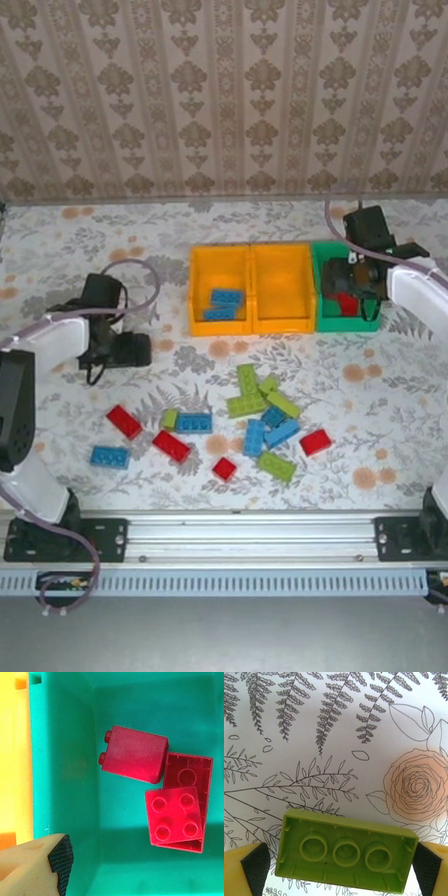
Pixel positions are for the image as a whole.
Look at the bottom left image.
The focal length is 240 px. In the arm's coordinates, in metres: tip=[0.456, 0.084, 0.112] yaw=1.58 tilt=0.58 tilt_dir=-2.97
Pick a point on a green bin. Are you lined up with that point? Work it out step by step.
Green bin: at (66, 729)
Going straight down, the gripper lands at: (159, 823)
Offset right in the picture ≈ -0.053 m
Offset up in the picture ≈ 0.056 m
Picture right, in the arm's axes = (cos(yaw), sin(yaw)) = (cos(1.58), sin(1.58)) = (-0.009, 1.000)
Picture up, in the arm's axes = (-sin(yaw), cos(yaw)) = (-1.000, -0.009)
Move = offset right * picture right + offset up * picture up = -0.053 * (-0.009, 1.000) + 0.056 * (-1.000, -0.009) = (-0.056, -0.054) m
Goal = tip + move = (0.456, 0.084) + (-0.056, -0.054) = (0.400, 0.030) m
Distance to move = sqrt((-0.056)^2 + (-0.054)^2) = 0.078 m
Lined up (within 0.02 m)? 0.078 >= 0.02, so no
